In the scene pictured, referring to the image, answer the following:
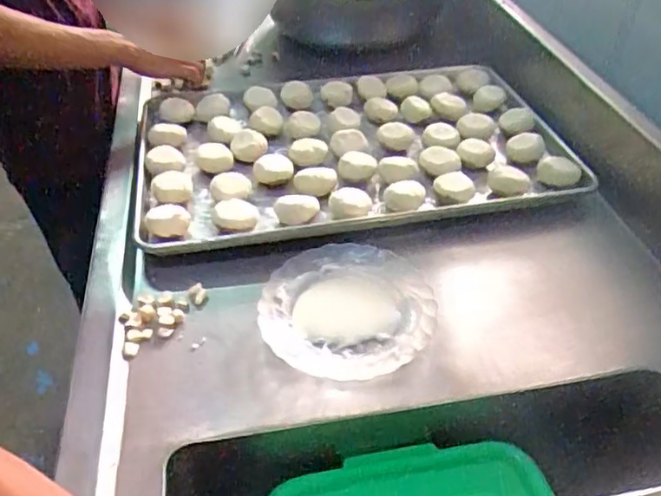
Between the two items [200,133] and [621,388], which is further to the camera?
[200,133]

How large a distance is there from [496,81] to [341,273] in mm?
589

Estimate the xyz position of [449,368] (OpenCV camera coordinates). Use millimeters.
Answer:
(120, 121, 607)

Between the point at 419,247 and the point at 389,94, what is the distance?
395 millimetres

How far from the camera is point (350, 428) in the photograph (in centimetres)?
58.4

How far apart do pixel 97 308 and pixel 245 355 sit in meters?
0.190

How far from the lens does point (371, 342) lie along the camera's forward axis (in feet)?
2.104

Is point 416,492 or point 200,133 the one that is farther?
point 200,133

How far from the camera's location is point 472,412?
602 mm

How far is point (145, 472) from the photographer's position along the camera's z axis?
1.768ft

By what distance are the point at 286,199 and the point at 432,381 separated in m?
0.324

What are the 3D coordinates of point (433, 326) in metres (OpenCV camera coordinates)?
(0.107, 0.082, 0.629)

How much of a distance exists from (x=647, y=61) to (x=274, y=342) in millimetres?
828

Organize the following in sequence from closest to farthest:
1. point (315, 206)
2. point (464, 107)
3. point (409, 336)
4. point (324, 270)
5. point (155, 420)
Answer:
point (155, 420) → point (409, 336) → point (324, 270) → point (315, 206) → point (464, 107)

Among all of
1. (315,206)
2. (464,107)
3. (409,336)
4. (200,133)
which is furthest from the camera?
(464,107)

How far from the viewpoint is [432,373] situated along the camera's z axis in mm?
604

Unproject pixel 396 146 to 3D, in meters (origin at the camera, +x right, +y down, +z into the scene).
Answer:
(0.105, -0.161, 0.956)

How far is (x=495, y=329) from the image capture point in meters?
0.633

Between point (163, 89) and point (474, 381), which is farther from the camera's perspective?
point (163, 89)

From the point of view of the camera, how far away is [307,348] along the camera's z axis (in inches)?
25.05

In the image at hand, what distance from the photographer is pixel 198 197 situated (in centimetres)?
81.3

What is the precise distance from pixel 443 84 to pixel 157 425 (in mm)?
832

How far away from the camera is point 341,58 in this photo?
1.405m
